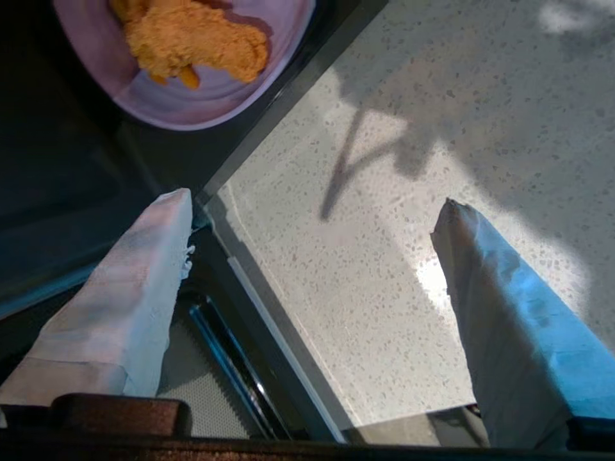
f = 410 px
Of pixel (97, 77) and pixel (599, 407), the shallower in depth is pixel (599, 407).
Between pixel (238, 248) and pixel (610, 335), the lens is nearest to pixel (610, 335).
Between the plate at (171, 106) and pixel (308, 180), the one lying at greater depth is pixel (308, 180).
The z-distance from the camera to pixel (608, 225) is 8.7 inches.
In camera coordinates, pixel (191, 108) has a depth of 9.4 inches.
